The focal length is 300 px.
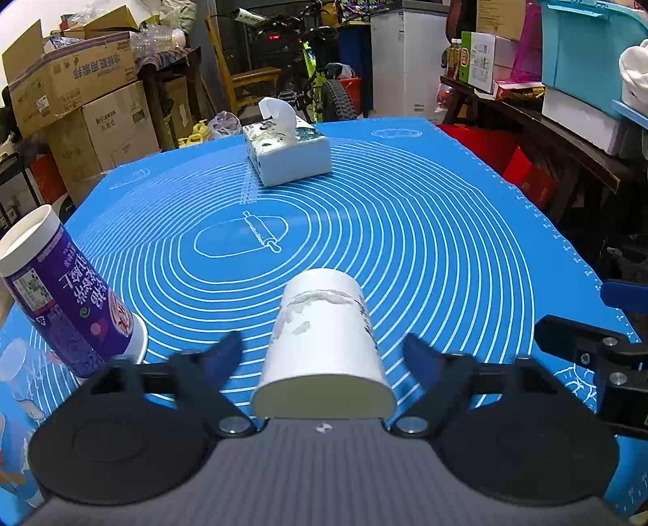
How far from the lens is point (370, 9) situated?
4.484 feet

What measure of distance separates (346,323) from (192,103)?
74.00 inches

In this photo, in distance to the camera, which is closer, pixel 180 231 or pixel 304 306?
pixel 304 306

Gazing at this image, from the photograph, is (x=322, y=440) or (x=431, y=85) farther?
(x=431, y=85)

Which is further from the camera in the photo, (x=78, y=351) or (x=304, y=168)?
(x=304, y=168)

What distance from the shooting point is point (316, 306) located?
5.40 inches

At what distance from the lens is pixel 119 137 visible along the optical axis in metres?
0.834

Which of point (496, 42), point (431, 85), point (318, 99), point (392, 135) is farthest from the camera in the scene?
point (431, 85)

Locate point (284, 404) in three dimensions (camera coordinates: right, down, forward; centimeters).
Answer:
(-1.4, 5.0, 10.0)

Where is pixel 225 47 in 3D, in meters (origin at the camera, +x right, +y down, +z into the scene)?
(-0.823, -1.823, 1.956)

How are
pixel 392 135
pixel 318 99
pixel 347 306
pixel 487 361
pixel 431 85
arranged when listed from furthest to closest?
pixel 431 85 > pixel 318 99 > pixel 392 135 > pixel 487 361 > pixel 347 306

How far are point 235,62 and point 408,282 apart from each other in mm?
2900

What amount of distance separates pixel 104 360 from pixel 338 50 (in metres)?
2.596

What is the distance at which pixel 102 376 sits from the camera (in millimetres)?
70

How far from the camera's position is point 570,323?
0.098 meters

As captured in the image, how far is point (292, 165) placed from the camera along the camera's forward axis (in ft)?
1.138

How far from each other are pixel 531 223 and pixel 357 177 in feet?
0.707

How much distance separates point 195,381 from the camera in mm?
76

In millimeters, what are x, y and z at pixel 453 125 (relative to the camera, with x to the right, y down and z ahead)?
(488, -526, 981)

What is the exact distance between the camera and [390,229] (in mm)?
278

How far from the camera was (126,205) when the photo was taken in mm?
375

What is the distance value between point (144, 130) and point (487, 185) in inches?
48.53

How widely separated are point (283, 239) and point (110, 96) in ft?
3.323
